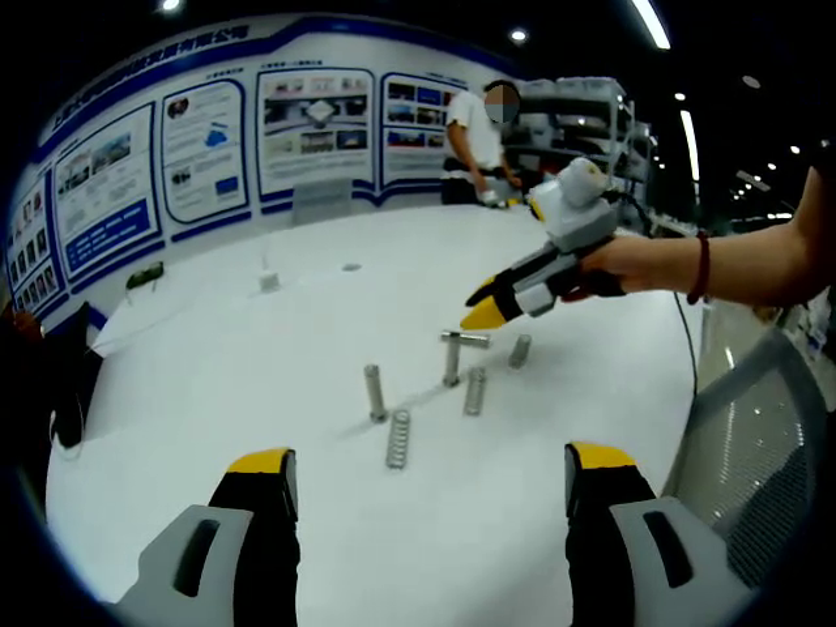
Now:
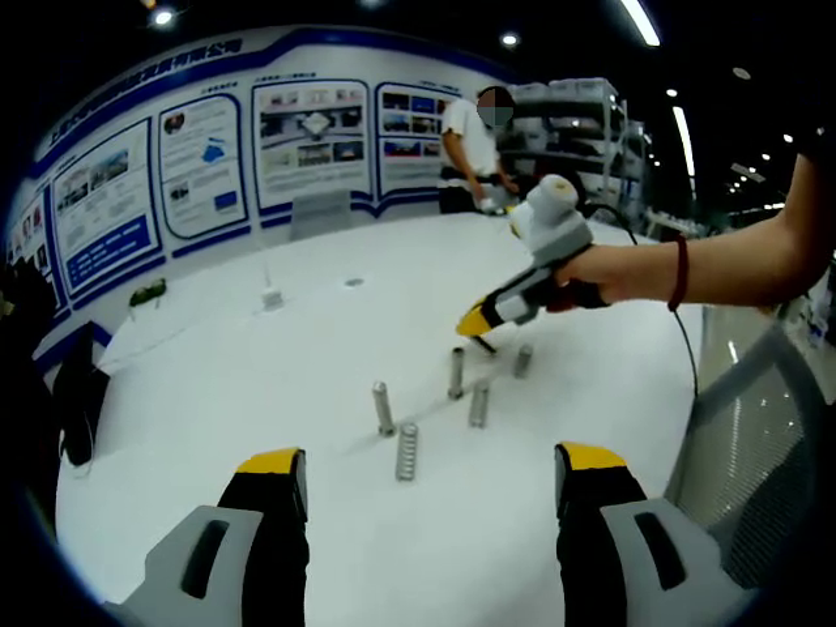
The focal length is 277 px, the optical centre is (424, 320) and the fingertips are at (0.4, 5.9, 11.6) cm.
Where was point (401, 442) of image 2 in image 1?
[393, 428]
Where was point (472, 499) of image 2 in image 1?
[465, 491]
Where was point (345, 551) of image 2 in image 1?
[333, 541]
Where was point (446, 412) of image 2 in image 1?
[440, 399]
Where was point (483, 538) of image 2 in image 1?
[477, 533]
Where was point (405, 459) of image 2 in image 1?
[396, 446]
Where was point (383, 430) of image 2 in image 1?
[374, 415]
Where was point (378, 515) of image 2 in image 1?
[367, 504]
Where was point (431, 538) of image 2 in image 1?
[422, 530]
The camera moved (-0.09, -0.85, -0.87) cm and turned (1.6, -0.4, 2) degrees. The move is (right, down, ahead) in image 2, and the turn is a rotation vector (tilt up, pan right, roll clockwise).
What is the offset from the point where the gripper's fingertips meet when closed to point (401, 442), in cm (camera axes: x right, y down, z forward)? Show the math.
Same point in image 1: (393, 428)
Lens distortion: small
With the camera's turn undone = (393, 428) rotated by (-1.6, 0.4, -2) degrees = (399, 438)
Shift in y = 438 - 442 = -4 px, too small to triangulate
Depth: about 22.8 cm
Right of the camera: about -2.0 cm
Down from the camera: about 10.8 cm
Offset = (right, down, depth) - fingertips = (-2.0, 10.8, 22.8) - (0.4, 5.9, 11.6) = (-2.4, 4.9, 11.2) cm
Between the fingers? no
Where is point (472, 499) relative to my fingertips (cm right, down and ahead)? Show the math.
Same point in image 1: (465, 491)
Lens distortion: too large to triangulate
Depth: about 18.0 cm
Right of the camera: about 3.7 cm
Down from the camera: about 13.9 cm
Offset = (right, down, depth) - fingertips = (3.7, 13.9, 18.0) - (0.4, 5.9, 11.6) = (3.3, 8.0, 6.4) cm
Between the fingers? no
